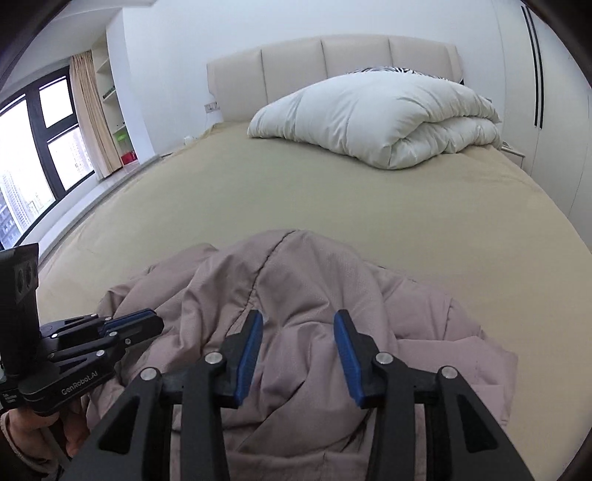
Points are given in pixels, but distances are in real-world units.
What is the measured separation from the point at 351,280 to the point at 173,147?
2206mm

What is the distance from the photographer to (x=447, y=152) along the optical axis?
0.529 m

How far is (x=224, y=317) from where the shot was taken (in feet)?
0.575

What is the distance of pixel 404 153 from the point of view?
0.450 metres

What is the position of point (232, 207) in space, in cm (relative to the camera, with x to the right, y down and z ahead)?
(-13.3, -10.1, 45.4)

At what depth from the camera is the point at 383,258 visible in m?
0.278

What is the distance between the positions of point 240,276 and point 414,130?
0.559 meters

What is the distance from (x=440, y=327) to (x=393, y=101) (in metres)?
0.499

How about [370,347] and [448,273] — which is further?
[448,273]

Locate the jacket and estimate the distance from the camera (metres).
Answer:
(315,274), 0.180 metres

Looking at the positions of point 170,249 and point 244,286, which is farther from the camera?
point 170,249

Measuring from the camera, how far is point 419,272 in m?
0.250

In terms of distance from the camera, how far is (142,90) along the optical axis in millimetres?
1232

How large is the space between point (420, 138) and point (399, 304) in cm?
50.1

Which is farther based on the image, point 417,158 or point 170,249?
point 417,158

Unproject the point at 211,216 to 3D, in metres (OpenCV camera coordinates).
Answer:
(-0.176, -0.081, 0.442)

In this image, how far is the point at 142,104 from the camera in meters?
1.300

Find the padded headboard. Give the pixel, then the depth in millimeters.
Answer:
[333,63], 1077 millimeters

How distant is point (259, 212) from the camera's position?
416 millimetres

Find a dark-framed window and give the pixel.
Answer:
(37, 148)
